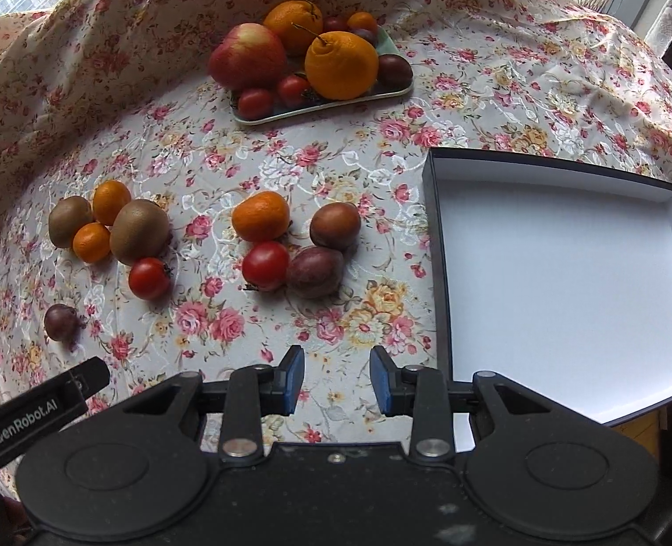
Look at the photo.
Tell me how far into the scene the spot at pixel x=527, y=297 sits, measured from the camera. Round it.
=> 9 in
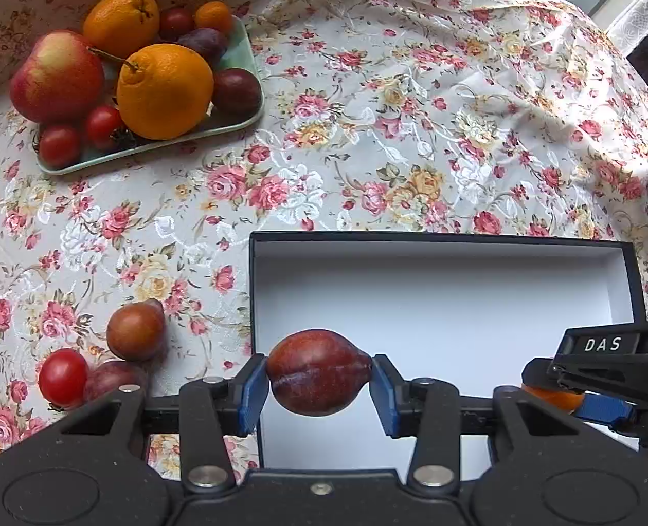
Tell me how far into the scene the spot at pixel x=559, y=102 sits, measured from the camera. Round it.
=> 14 in
